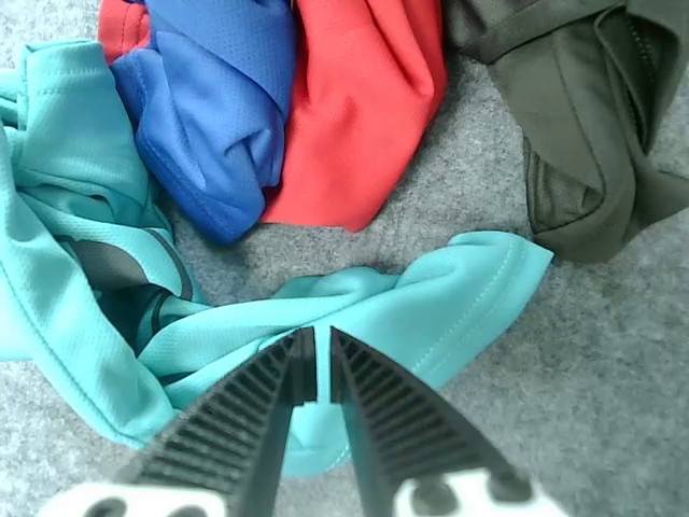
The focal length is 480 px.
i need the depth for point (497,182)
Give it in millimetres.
Close to 205 millimetres.

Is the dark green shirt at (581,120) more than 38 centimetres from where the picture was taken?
No.

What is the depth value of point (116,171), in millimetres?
The depth is 190 millimetres.

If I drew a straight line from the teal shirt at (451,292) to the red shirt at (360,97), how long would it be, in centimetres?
Roughly 7.4 centimetres.

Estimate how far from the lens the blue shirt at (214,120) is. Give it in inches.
That's 6.1 inches.

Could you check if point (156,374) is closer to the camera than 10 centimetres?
No.

